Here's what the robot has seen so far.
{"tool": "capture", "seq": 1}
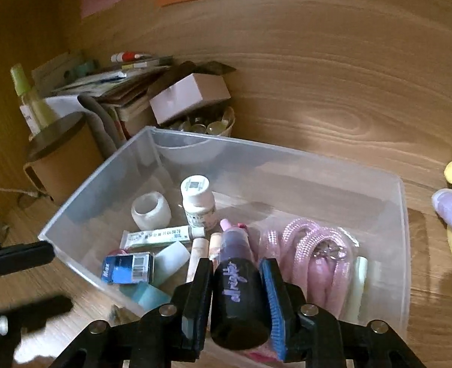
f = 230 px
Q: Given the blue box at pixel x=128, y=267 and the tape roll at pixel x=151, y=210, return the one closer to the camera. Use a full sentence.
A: From the camera's viewpoint, the closer of the blue box at pixel x=128, y=267 and the tape roll at pixel x=151, y=210 is the blue box.
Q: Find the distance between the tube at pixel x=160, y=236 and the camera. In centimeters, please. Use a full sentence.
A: From the lens, the tube at pixel x=160, y=236 is about 20.5 cm away.
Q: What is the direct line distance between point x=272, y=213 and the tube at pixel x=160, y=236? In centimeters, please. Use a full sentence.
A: From point x=272, y=213 to the tube at pixel x=160, y=236 it is 11.4 cm.
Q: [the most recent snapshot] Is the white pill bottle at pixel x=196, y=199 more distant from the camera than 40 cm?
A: No
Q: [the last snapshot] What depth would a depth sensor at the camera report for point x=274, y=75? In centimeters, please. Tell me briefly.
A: The depth of point x=274, y=75 is 25.4 cm.
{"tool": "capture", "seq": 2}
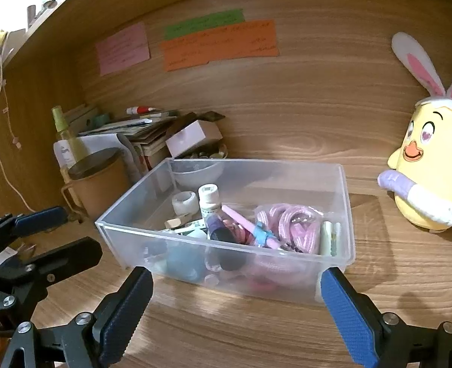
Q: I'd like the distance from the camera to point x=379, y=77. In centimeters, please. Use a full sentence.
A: Relative to the camera, point x=379, y=77 sits at a depth of 27.7 cm.
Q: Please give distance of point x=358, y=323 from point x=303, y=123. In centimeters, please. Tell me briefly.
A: From point x=358, y=323 to point x=303, y=123 it is 34.6 cm.
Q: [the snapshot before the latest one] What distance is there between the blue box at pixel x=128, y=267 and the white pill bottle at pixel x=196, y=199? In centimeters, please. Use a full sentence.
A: The blue box at pixel x=128, y=267 and the white pill bottle at pixel x=196, y=199 sit about 8.3 cm from each other.
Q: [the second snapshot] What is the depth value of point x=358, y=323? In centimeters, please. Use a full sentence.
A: Seen from the camera, point x=358, y=323 lies at a depth of 6.4 cm.
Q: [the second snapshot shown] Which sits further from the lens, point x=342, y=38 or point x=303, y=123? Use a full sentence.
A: In terms of distance to the camera, between point x=303, y=123 and point x=342, y=38 the larger belongs to point x=303, y=123.
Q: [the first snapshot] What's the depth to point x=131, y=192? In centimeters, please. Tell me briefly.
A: The depth of point x=131, y=192 is 24.0 cm.
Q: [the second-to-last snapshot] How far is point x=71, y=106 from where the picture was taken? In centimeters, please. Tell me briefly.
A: In camera coordinates, point x=71, y=106 has a depth of 22.1 cm.
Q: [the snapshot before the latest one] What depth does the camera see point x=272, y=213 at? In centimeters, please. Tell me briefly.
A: The camera is separated from point x=272, y=213 by 23.4 cm.
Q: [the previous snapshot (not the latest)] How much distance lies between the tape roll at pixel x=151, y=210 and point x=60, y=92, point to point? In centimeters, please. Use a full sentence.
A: The direct distance between the tape roll at pixel x=151, y=210 and point x=60, y=92 works out to 24.6 cm.
